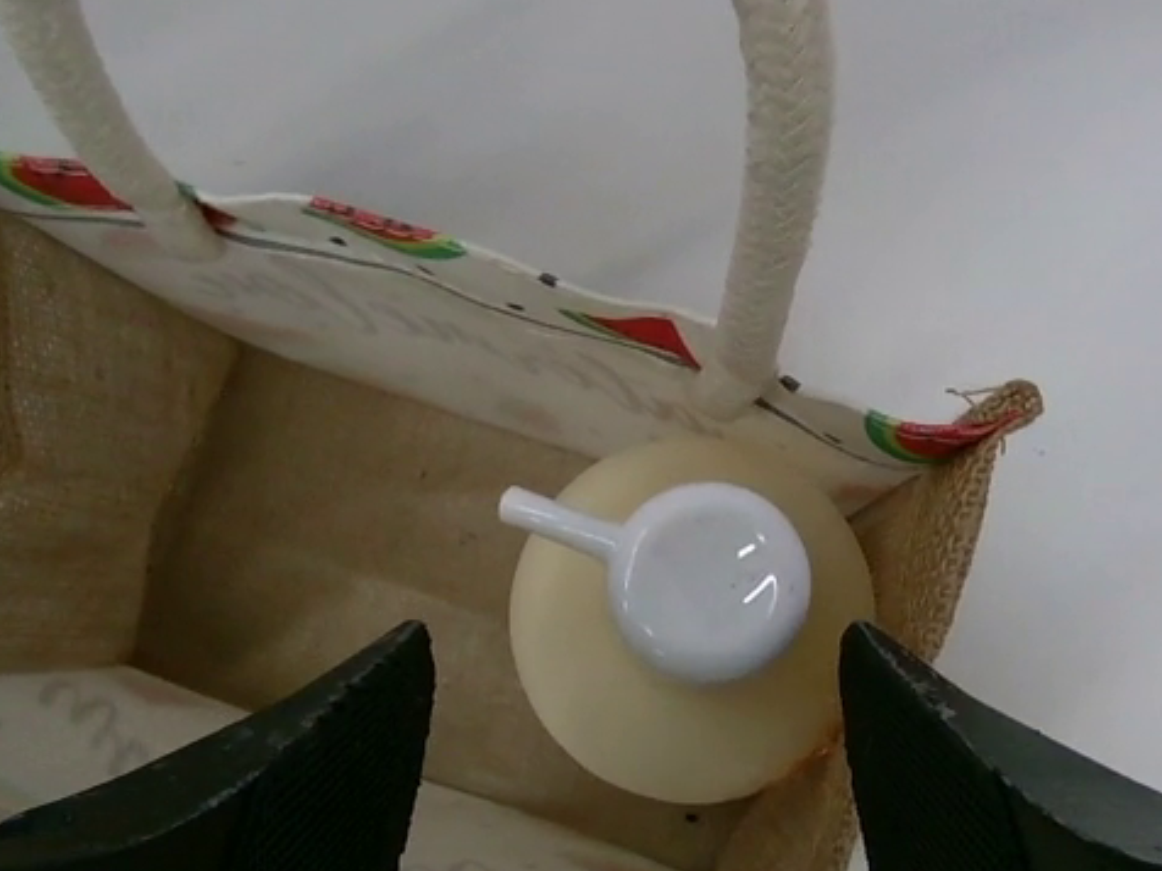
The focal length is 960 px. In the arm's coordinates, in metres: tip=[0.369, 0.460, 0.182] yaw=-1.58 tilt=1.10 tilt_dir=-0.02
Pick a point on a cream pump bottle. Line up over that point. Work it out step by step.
Cream pump bottle: pixel (694, 723)
Going straight down, the gripper lands at: (632, 640)
Error right in the image ≈ 0.012 m
Error up in the image ≈ -0.013 m
Image right, in the arm's axes = (cos(yaw), sin(yaw)) = (cos(-1.58), sin(-1.58)) = (-0.009, -1.000)
Image up, in the arm's axes = (-sin(yaw), cos(yaw)) = (1.000, -0.009)
Move = error right * image right + error up * image up = 0.012 * (-0.009, -1.000) + (-0.013) * (1.000, -0.009) = (-0.013, -0.012) m
Target = tip + move = (0.369, 0.460) + (-0.013, -0.012) = (0.356, 0.448) m
Distance to move = sqrt((-0.013)^2 + (-0.012)^2) = 0.018 m
Already lined up (within 0.02 m)? 0.018 < 0.02, so yes
